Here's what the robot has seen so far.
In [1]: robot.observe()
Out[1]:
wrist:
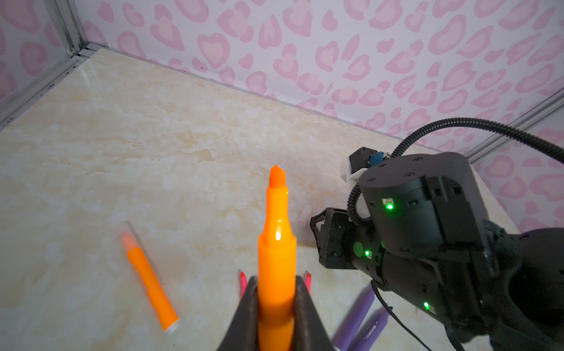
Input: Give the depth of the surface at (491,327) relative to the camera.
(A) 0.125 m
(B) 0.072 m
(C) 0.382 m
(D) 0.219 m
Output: (A)
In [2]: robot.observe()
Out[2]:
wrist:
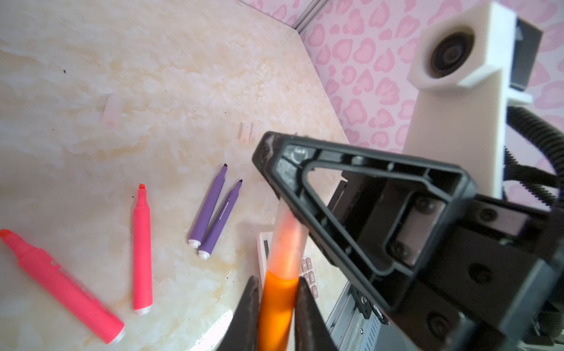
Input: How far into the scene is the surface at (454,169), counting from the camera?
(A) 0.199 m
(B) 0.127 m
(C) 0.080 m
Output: (C)
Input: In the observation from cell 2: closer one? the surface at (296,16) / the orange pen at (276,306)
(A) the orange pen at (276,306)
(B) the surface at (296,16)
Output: (A)
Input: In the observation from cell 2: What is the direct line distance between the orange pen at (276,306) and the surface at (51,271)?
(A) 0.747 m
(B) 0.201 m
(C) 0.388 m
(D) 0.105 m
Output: (B)
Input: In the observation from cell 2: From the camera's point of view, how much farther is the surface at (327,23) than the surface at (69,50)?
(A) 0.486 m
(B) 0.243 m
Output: (A)
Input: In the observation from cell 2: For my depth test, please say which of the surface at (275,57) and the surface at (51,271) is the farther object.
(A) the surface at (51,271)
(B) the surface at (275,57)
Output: (B)
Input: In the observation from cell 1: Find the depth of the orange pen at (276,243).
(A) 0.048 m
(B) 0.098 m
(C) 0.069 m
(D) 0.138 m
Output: (C)
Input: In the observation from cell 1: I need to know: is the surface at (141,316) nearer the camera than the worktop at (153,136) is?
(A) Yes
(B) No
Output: (A)
